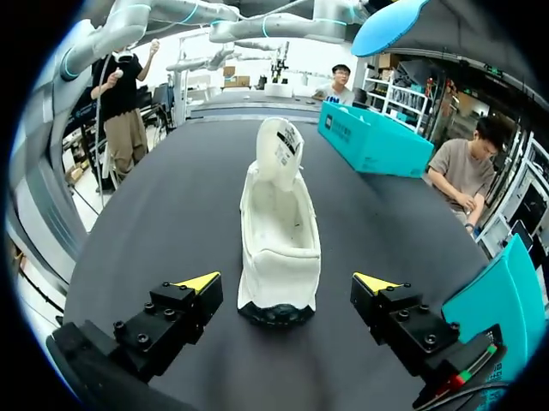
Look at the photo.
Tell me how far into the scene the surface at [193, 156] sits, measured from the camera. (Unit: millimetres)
It's roughly 448mm from the lens.
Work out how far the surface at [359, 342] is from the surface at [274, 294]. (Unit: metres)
About 0.138m, straight-line.
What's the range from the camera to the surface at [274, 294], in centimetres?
It's 12.8cm away.
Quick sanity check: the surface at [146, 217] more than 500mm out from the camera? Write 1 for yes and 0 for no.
0
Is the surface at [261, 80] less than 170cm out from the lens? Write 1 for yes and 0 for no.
0
